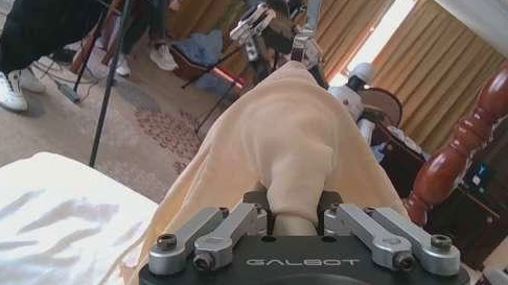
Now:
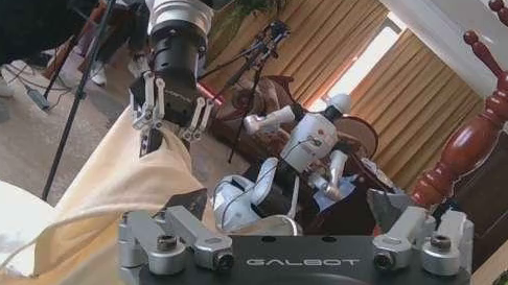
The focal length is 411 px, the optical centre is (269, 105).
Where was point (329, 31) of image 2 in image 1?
[344, 4]
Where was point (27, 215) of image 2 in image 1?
[89, 182]
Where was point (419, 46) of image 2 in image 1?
[437, 10]
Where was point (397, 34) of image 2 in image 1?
[413, 1]
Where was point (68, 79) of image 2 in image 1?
[94, 72]
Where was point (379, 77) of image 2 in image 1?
[399, 46]
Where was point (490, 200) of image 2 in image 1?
out of view
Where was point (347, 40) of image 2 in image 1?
[363, 11]
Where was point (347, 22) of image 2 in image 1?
out of view
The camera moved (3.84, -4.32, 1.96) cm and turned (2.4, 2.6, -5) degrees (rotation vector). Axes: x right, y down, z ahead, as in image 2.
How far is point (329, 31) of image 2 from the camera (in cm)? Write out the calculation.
Same point in image 1: (344, 4)
Lens distortion: small
Corrected for the turn = (344, 4) rotated by (-2.4, -2.6, 5) degrees = (332, 29)
Shift in x = 332 − 329 = 3 px, too small to triangulate
Depth by eye ≈ 510.6 cm
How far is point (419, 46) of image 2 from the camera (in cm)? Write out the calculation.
Same point in image 1: (437, 10)
Lens distortion: small
Corrected for the turn = (437, 10) rotated by (-2.4, -2.6, 5) degrees = (421, 43)
Shift in y = 43 − 46 = -3 px, too small to triangulate
Depth by eye ≈ 518.0 cm
